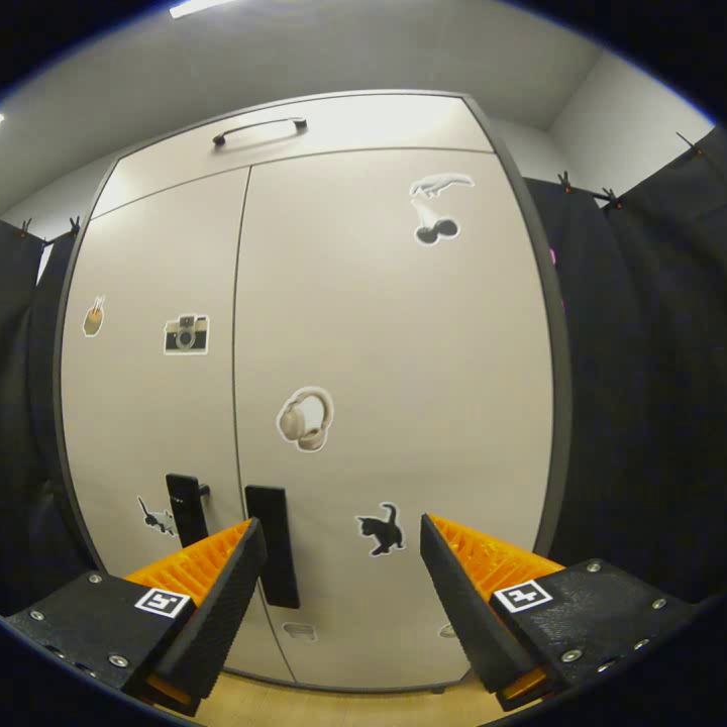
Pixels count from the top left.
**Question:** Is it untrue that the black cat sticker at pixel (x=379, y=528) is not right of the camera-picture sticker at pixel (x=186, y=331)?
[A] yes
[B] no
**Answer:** [A] yes

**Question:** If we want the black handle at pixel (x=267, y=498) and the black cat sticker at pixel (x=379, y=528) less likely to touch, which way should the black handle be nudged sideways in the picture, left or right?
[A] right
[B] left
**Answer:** [B] left

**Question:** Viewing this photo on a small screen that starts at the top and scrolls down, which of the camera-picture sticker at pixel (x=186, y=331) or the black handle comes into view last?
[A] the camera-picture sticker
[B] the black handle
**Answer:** [B] the black handle

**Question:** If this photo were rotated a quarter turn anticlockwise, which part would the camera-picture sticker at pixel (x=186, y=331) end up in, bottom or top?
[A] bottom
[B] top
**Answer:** [A] bottom

